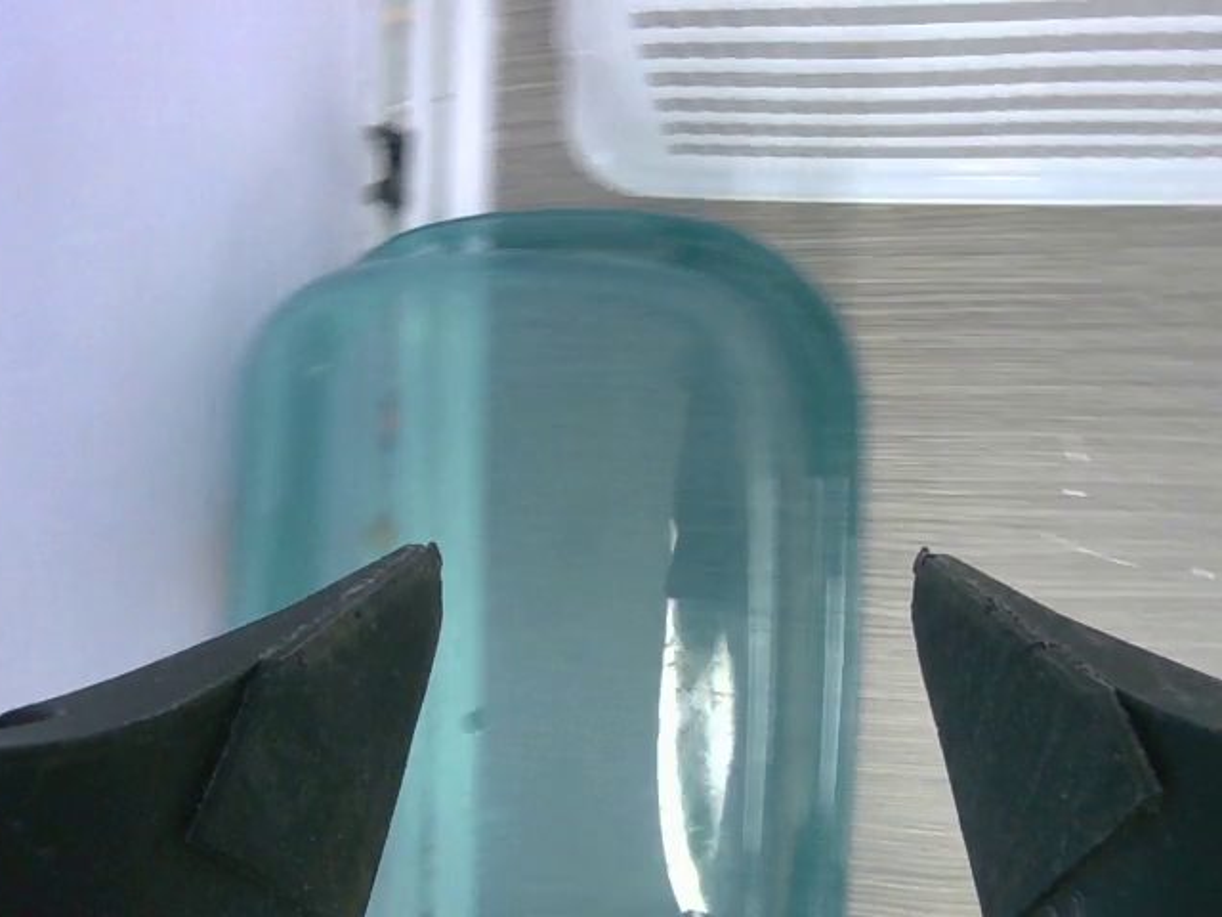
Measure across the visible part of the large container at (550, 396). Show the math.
Actual size ≈ 24.6 cm
Edges: (237, 564), (854, 564)
Size in the image = 854 − 237 = 617 px
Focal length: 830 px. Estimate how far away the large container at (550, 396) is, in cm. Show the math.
Depth = focal length × actual size / size in the image = 830 × 24.6 / 617 = 33.1 cm
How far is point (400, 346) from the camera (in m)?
0.372
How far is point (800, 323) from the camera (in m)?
0.336
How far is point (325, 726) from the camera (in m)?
0.101
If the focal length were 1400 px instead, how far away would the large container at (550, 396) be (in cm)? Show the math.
Depth = focal length × actual size / size in the image = 1400 × 24.6 / 617 = 55.8 cm
